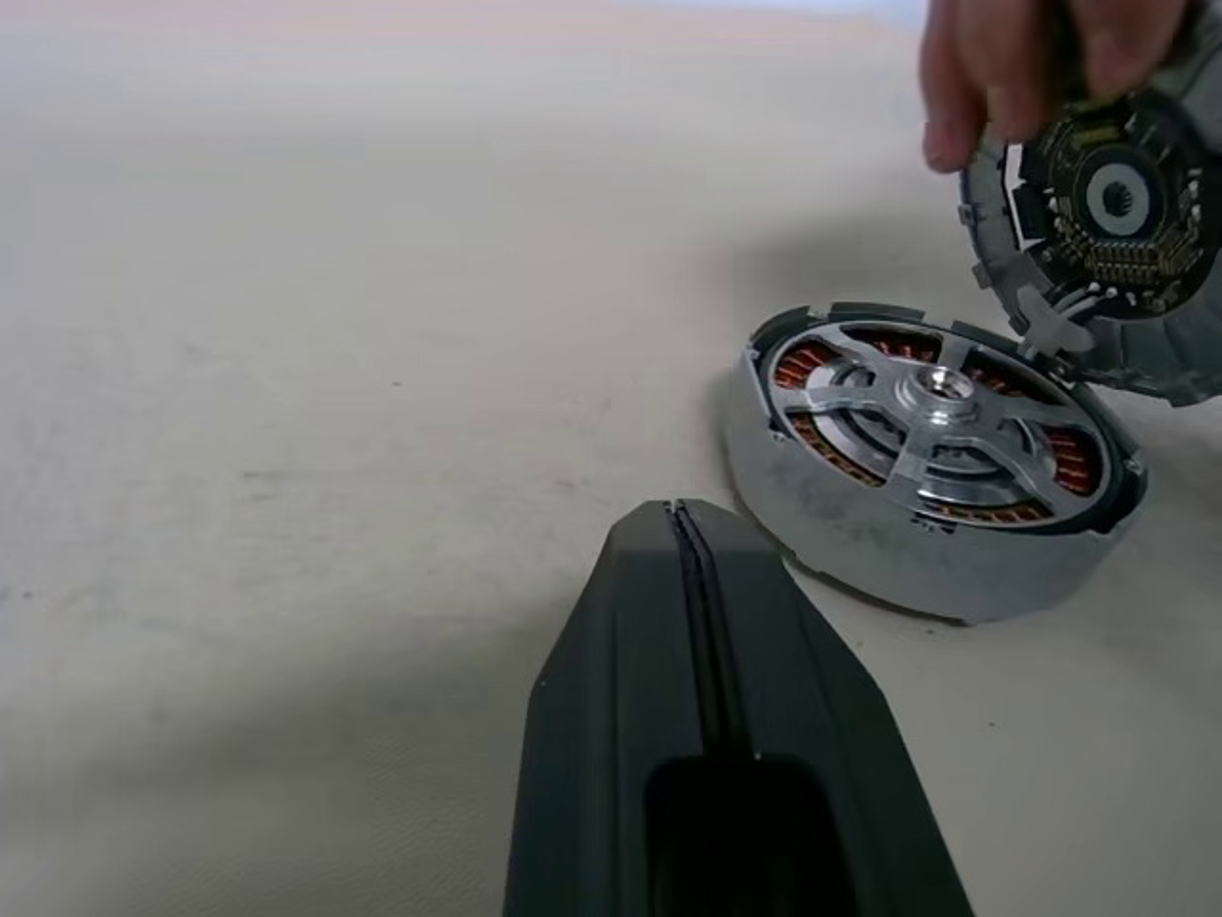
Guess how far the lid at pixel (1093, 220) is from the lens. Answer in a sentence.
The estimated depth of the lid at pixel (1093, 220) from the camera is 17 cm.
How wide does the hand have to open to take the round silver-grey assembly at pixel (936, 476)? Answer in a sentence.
The round silver-grey assembly at pixel (936, 476) is roughly 9 cm across.
